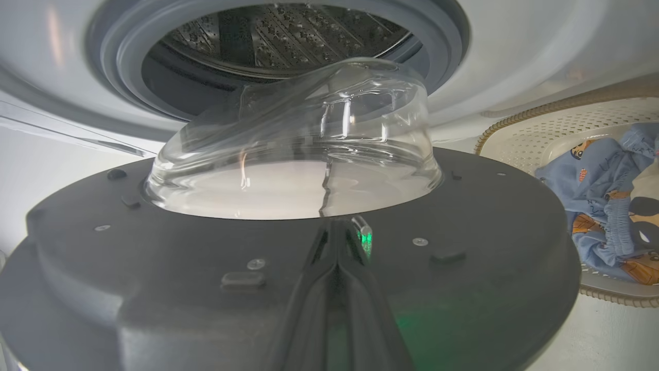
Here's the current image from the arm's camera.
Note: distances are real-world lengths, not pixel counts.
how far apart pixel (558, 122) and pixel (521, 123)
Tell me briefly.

roughly 0.042 meters

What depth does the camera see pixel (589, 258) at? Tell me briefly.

Its depth is about 0.293 meters.

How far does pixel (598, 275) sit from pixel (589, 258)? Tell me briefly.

Best guess: 0.027 meters.

